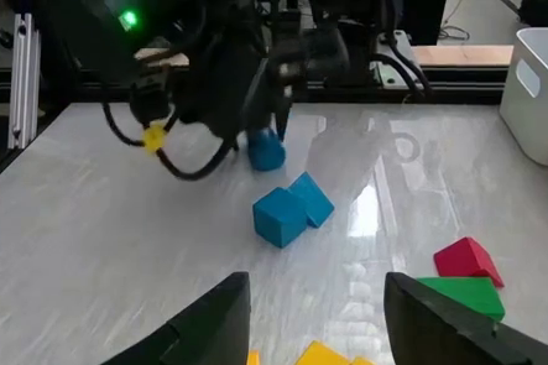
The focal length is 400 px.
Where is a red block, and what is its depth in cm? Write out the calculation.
Location: (464, 260)
Endpoints: (467, 276), (474, 240)
Size in the image = sqrt((474 - 467)**2 + (276 - 240)**2) = 37 px
Actual size ~ 2.6 cm
Distance = focal length * actual size / size in the image = 400 * 2.6 / 37 = 28.1 cm
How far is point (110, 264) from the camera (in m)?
0.307
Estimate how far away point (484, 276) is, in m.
0.263
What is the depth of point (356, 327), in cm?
25.5
